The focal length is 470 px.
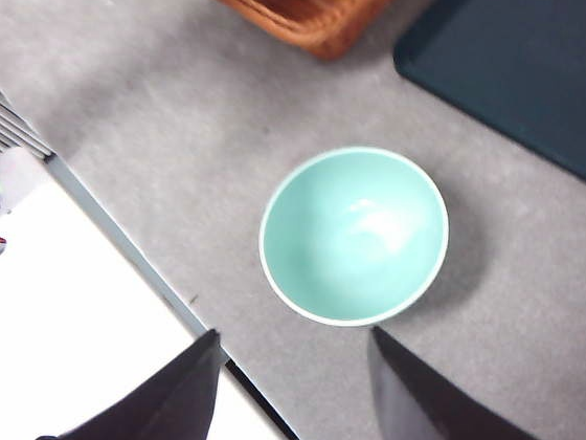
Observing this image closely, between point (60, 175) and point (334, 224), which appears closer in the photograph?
point (334, 224)

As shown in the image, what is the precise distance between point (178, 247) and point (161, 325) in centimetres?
6.5

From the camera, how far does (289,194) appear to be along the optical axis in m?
0.333

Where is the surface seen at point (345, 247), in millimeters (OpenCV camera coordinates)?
(39, 21, 351)

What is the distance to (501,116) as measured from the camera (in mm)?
350

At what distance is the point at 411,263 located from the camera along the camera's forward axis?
12.76 inches

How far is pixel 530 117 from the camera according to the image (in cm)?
34.3

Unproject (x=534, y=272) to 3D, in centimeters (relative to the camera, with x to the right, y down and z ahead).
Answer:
(15.5, 3.4, 30.5)

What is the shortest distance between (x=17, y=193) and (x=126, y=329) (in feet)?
0.696

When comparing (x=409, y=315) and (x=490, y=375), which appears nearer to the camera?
(x=490, y=375)

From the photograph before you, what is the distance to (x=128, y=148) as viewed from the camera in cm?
46.2

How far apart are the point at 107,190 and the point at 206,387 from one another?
1.253ft

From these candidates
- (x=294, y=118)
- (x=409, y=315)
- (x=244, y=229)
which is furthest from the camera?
(x=294, y=118)

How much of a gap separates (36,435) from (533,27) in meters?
0.502

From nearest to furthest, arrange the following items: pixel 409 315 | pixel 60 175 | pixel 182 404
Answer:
pixel 182 404 < pixel 409 315 < pixel 60 175

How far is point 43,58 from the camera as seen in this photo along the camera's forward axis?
56.1cm

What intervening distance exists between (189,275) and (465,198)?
221mm

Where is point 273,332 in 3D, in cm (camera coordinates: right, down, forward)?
(-1.4, 8.3, 34.5)

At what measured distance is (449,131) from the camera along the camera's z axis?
36.3cm

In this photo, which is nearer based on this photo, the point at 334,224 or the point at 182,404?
the point at 182,404

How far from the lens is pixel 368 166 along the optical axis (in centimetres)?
33.6

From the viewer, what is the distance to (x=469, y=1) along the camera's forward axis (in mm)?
399

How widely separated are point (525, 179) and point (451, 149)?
0.056 m
